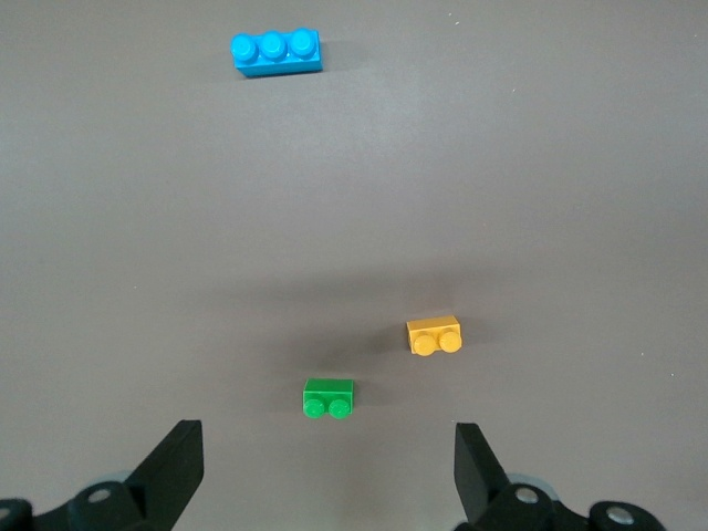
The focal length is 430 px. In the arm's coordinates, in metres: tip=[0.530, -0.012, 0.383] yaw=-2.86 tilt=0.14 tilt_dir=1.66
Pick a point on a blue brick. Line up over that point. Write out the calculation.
Blue brick: at (269, 54)
Spot straight below the gripper: (357, 251)
Gap right in the picture ≈ -0.089 m
Gap up in the picture ≈ 0.222 m
Picture right, in the arm's axes = (cos(yaw), sin(yaw)) = (cos(-2.86), sin(-2.86)) = (-0.961, -0.278)
Picture up, in the arm's axes = (-sin(yaw), cos(yaw)) = (0.278, -0.961)
Move = gap right · picture right + gap up · picture up = -0.089 · (-0.961, -0.278) + 0.222 · (0.278, -0.961) = (0.147, -0.189) m
Goal = tip + move = (0.530, -0.012) + (0.147, -0.189) = (0.677, -0.201) m
Length of the move = √(0.147² + (-0.189)²) = 0.239 m
Already lined up (within 0.02 m)? 0.239 ≥ 0.02, so no
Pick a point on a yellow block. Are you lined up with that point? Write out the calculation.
Yellow block: at (434, 334)
Spot straight below the gripper: (357, 251)
Gap right in the picture ≈ 0.094 m
Gap up in the picture ≈ -0.097 m
Picture right, in the arm's axes = (cos(yaw), sin(yaw)) = (cos(-2.86), sin(-2.86)) = (-0.961, -0.278)
Picture up, in the arm's axes = (-sin(yaw), cos(yaw)) = (0.278, -0.961)
Move = gap right · picture right + gap up · picture up = 0.094 · (-0.961, -0.278) + (-0.097) · (0.278, -0.961) = (-0.117, 0.067) m
Goal = tip + move = (0.530, -0.012) + (-0.117, 0.067) = (0.413, 0.055) m
Length of the move = √((-0.117)² + 0.067²) = 0.135 m
Lined up (within 0.02 m)? 0.135 ≥ 0.02, so no
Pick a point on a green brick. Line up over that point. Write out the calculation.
Green brick: at (330, 397)
Spot straight below the gripper: (357, 251)
Gap right in the picture ≈ -0.036 m
Gap up in the picture ≈ -0.181 m
Picture right, in the arm's axes = (cos(yaw), sin(yaw)) = (cos(-2.86), sin(-2.86)) = (-0.961, -0.278)
Picture up, in the arm's axes = (-sin(yaw), cos(yaw)) = (0.278, -0.961)
Move = gap right · picture right + gap up · picture up = -0.036 · (-0.961, -0.278) + (-0.181) · (0.278, -0.961) = (-0.016, 0.184) m
Goal = tip + move = (0.530, -0.012) + (-0.016, 0.184) = (0.514, 0.172) m
Length of the move = √((-0.016)² + 0.184²) = 0.185 m
Already lined up (within 0.02 m)? 0.185 ≥ 0.02, so no
